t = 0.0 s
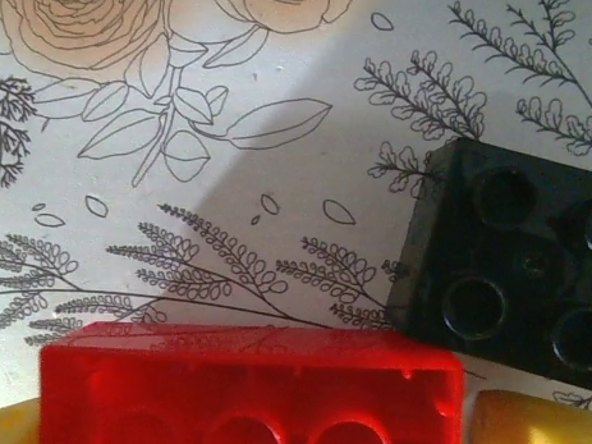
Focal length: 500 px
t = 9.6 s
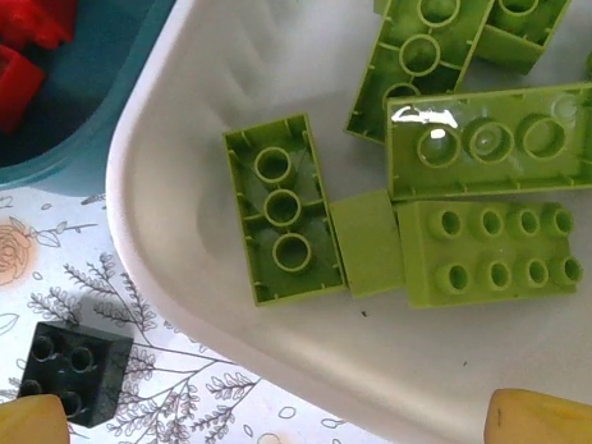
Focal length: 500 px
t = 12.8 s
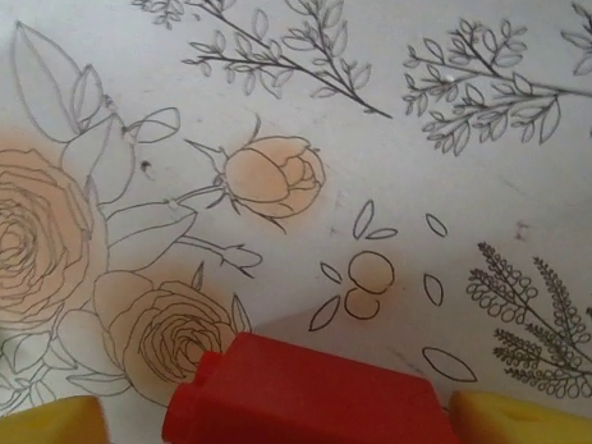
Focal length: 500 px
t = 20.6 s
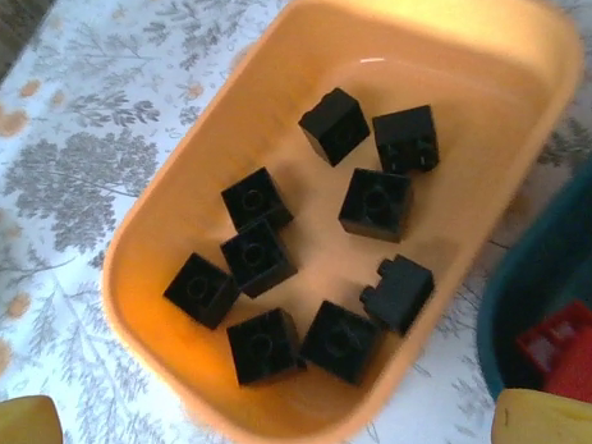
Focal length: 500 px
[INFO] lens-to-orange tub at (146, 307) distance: 27 cm
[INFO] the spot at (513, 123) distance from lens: 28 cm
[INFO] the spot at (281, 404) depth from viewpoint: 25 cm
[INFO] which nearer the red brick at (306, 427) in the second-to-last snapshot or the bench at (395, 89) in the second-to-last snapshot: the red brick
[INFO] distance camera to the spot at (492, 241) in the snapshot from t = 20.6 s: 26 cm
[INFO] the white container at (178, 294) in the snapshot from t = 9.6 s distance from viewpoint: 13 cm
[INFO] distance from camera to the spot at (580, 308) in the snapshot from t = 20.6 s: 21 cm
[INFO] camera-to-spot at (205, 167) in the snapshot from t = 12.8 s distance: 10 cm
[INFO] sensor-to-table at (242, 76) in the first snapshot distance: 10 cm
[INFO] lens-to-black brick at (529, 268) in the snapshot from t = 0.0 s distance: 7 cm
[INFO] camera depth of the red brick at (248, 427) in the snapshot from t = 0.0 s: 8 cm
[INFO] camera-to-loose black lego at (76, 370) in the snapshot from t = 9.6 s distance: 17 cm
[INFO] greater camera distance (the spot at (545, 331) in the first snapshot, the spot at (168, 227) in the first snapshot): the spot at (168, 227) in the first snapshot
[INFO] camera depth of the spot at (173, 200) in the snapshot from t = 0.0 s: 10 cm
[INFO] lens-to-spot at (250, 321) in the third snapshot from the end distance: 17 cm
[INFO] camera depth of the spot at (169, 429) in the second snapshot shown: 19 cm
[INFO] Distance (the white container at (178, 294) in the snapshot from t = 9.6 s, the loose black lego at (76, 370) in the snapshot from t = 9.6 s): 7 cm
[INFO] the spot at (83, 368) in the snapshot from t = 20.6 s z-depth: 31 cm
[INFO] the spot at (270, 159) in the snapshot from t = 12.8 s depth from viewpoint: 10 cm
